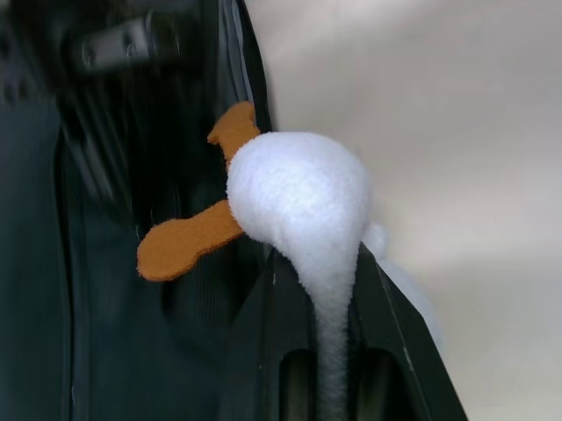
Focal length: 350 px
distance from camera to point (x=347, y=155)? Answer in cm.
7.7 centimetres
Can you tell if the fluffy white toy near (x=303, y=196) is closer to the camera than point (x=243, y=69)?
yes
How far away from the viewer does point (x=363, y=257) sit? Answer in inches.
2.8 inches
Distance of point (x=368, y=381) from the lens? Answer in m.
0.060 metres
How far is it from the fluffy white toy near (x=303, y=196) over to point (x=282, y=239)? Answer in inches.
0.4 inches
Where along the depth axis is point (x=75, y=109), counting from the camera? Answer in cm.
12.9 centimetres
